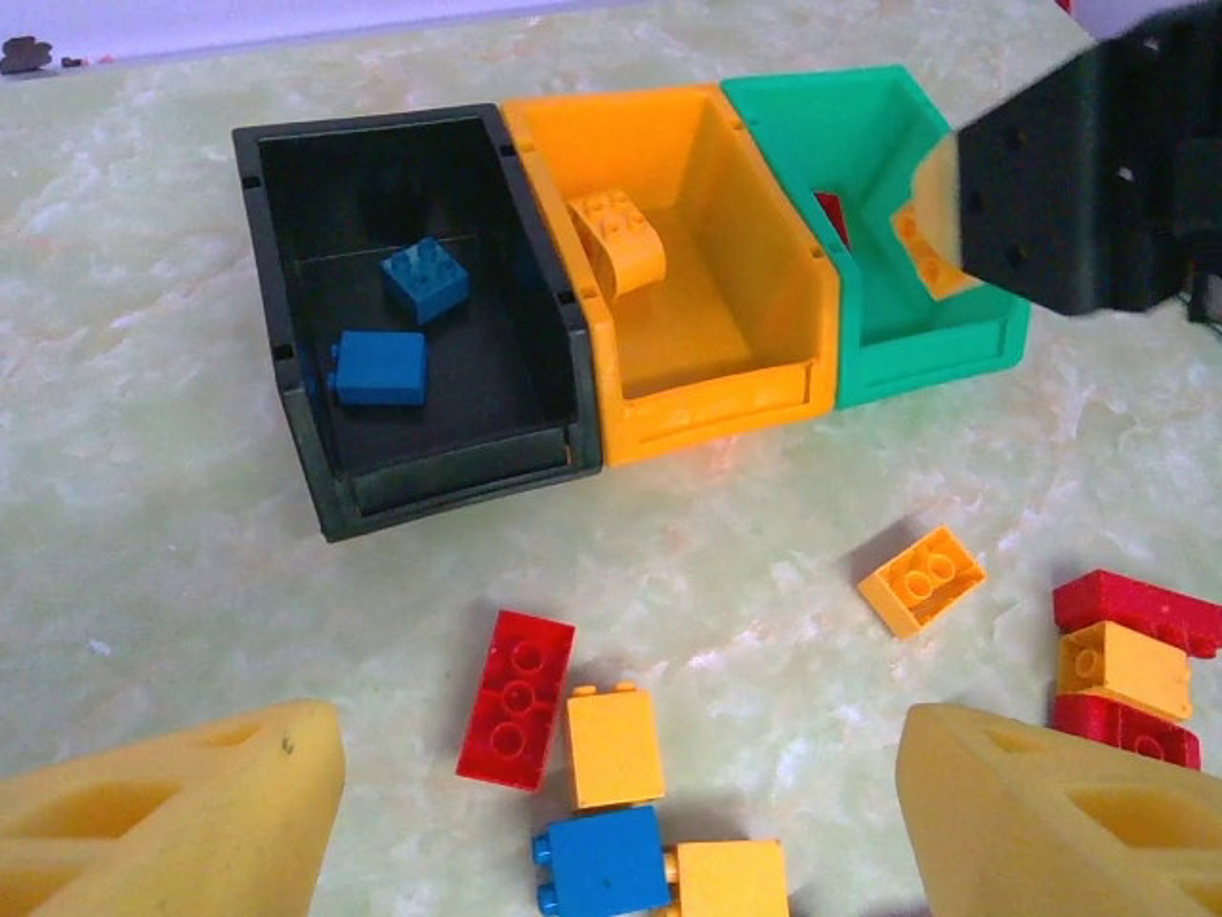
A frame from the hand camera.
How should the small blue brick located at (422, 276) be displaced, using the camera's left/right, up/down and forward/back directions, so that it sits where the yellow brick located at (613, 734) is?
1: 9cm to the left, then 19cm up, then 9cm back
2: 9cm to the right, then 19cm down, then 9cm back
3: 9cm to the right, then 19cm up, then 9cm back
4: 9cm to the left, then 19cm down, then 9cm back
2

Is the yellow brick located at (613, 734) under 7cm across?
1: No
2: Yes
2

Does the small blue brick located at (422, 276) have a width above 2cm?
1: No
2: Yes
2

